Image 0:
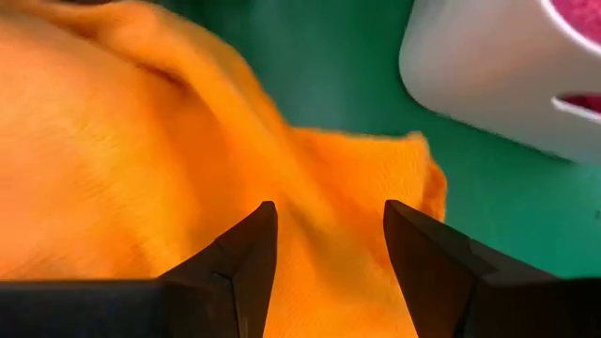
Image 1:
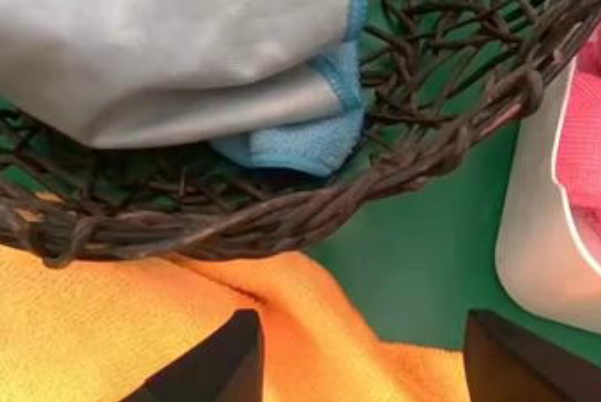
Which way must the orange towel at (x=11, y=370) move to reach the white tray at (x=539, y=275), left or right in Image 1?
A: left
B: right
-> B
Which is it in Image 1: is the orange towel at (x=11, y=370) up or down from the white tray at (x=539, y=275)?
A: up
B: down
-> B
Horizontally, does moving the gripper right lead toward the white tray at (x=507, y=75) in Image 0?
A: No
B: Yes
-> B
